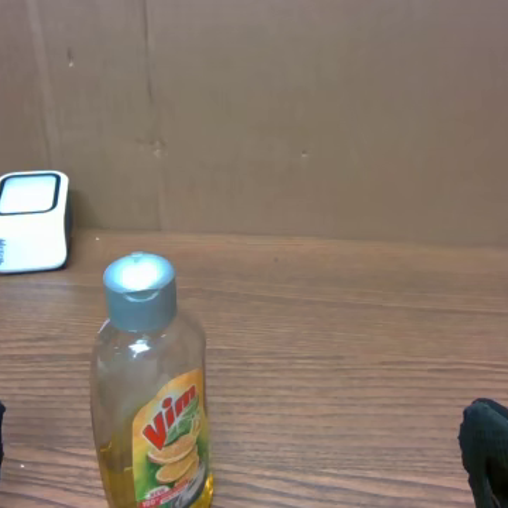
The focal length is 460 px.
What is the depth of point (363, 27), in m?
0.51
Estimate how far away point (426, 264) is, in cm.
56.2
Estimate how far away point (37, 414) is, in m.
0.34
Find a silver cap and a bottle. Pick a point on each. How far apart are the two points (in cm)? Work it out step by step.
Silver cap: pixel (138, 277), depth ≈ 19.4 cm
Bottle: pixel (148, 387), depth ≈ 20.5 cm
Difference in the image plane ≈ 5.0 cm
Depth difference = 20.5 − 19.4 = 1.1 cm
Straight-line distance = √(difference in the image plane² + depth difference²) = √(5.0² + 1.1²) = 5.1 cm
